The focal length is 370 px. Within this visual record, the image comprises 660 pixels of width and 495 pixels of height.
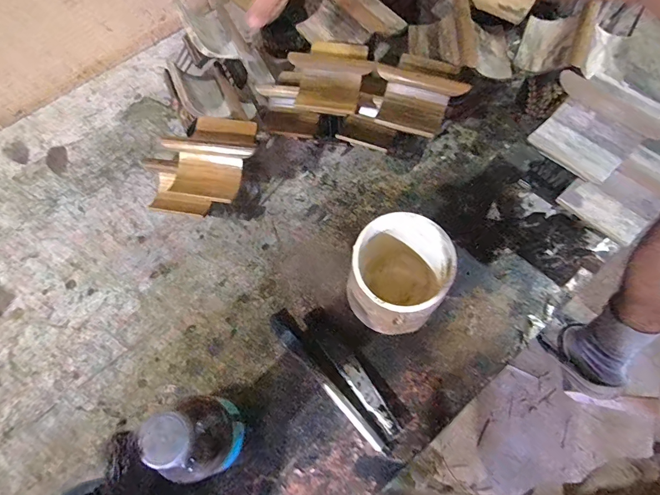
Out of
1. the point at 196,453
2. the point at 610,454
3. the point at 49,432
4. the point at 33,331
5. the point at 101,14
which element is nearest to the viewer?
the point at 196,453

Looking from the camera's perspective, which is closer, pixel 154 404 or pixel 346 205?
pixel 154 404

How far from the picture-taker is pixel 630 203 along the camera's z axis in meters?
0.39

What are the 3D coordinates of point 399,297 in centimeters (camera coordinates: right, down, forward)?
(7.6, 5.4, 39.6)

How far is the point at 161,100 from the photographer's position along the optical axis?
591 millimetres

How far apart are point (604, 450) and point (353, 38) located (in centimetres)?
97.5

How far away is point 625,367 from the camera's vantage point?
2.179ft

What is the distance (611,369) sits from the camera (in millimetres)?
681

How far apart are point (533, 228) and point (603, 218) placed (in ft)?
0.26

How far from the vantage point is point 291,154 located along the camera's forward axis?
0.54m

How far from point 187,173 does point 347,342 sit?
10.18 inches

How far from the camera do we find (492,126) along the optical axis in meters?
0.53

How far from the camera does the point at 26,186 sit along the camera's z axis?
1.769ft

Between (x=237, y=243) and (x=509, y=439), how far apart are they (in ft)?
2.56

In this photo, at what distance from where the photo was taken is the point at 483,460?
0.82 meters

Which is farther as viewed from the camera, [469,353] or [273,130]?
[273,130]

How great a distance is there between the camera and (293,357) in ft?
1.36

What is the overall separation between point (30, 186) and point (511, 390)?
3.404ft

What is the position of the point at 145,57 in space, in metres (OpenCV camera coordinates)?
(-0.317, -0.325, 0.626)

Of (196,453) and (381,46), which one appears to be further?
(381,46)

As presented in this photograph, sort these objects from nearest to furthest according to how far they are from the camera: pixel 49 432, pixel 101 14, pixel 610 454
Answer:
pixel 49 432
pixel 101 14
pixel 610 454

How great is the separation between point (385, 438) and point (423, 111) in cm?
35.7

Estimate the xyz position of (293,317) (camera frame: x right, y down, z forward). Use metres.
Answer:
(-0.044, 0.084, 0.436)
